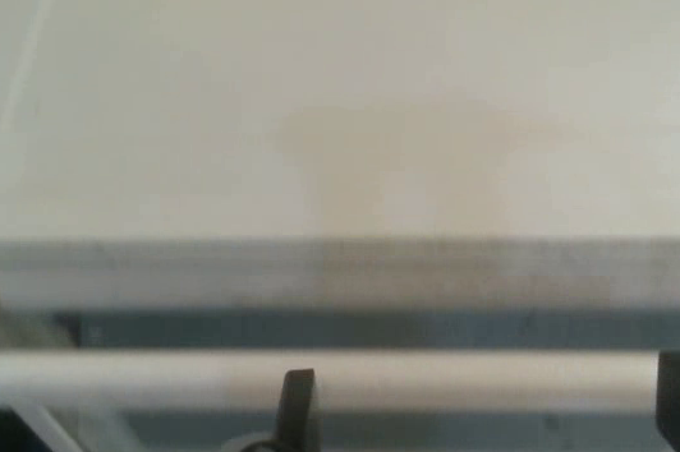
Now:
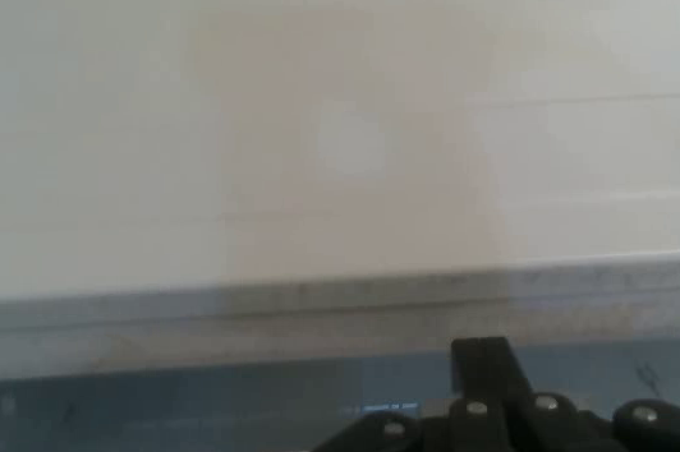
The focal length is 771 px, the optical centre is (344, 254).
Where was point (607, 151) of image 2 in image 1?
[560, 167]
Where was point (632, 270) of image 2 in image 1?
[569, 245]
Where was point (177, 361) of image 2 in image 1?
[255, 299]
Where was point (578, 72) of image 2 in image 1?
[546, 114]
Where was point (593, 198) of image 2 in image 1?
[546, 197]
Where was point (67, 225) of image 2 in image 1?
[192, 198]
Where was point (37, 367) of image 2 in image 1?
[163, 295]
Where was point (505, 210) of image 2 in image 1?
[484, 201]
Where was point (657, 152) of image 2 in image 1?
[595, 169]
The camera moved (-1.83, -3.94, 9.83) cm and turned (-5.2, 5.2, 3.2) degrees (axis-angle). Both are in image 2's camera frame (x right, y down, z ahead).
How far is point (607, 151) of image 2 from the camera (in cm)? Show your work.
Same point in image 1: (560, 167)
Lens distortion: small
With the camera's turn undone = (560, 167) rotated by (5.2, -5.2, -3.2) degrees = (482, 88)
Disparity in x = 482 - 607 = -125 px
Pixels from centre = 482 - 344 = 138 px
Depth = (focal length * move right - pixels from centre * move ahead) / disparity = (771 * (-1.83) - 138 * 9.83) / (-125) = (-1410.93 - 1356.54) / (-125) = -2767.47 / (-125) = 22.1 cm
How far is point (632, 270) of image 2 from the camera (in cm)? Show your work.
Same point in image 1: (569, 245)
Lens distortion: small
With the camera's turn undone = (569, 245) rotated by (5.2, -5.2, -3.2) degrees = (493, 165)
Disparity in x = 493 - 632 = -139 px
Pixels from centre = 493 - 344 = 149 px
Depth = (focal length * move right - pixels from centre * move ahead) / disparity = (771 * (-1.83) - 149 * 9.83) / (-139) = (-1410.93 - 1464.67) / (-139) = -2875.6 / (-139) = 20.7 cm
